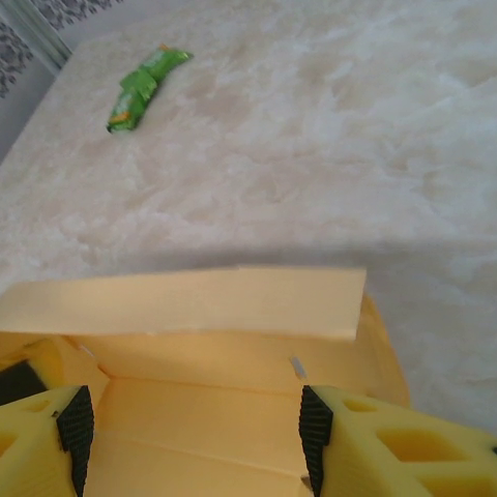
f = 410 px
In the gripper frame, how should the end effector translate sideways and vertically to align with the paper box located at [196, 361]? right by 0.1cm, down by 8.2cm
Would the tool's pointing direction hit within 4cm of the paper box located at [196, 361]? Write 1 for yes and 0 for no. 0
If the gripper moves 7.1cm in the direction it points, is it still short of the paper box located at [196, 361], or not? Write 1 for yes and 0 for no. 1
